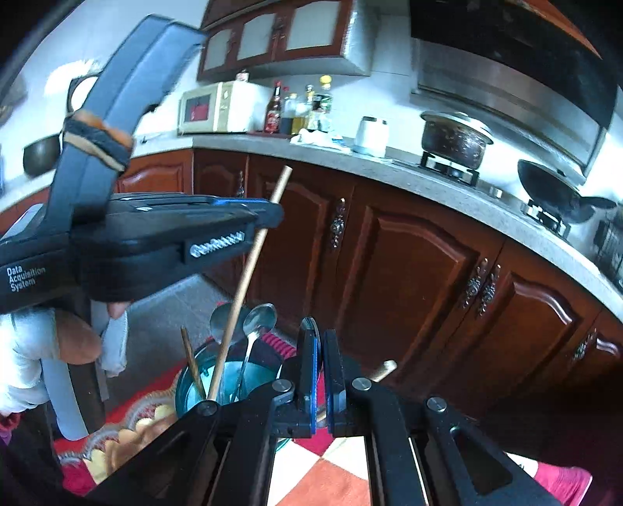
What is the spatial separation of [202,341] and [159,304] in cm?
36.1

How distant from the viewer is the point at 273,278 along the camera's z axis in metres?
0.903

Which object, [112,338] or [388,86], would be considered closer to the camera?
[112,338]

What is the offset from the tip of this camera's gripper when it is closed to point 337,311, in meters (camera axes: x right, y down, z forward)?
(0.078, 0.079, 0.660)

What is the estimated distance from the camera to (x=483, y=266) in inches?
18.35

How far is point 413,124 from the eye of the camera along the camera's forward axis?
84.9 centimetres

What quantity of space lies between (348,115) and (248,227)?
1.196 m

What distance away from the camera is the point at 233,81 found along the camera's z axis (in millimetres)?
817

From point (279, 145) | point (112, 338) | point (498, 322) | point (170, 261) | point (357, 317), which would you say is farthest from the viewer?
point (357, 317)

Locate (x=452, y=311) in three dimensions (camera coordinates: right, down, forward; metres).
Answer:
(0.365, 0.091, 0.557)

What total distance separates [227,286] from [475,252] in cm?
103.9

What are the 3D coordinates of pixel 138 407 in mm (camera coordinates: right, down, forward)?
(-259, 193, 244)

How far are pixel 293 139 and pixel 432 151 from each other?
446 mm

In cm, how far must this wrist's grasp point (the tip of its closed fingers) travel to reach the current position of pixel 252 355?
12.7

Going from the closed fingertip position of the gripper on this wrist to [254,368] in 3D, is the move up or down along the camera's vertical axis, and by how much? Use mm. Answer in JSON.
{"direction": "down", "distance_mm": 60}

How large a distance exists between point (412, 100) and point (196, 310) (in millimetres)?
1429

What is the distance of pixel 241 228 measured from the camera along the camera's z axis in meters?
0.100

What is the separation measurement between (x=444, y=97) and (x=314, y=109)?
0.558 metres

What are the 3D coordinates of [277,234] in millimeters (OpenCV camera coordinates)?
(-125, -143, 801)

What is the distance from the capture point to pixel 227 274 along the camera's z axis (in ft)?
3.546

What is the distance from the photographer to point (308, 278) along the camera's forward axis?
0.801 metres

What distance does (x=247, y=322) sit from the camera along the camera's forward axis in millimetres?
212

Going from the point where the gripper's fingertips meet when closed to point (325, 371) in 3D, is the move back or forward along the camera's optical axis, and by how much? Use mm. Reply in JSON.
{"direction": "back", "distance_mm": 41}

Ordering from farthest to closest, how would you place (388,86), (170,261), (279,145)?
1. (388,86)
2. (279,145)
3. (170,261)

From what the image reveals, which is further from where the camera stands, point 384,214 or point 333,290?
point 333,290

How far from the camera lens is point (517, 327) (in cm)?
45.3

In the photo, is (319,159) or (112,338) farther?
(319,159)
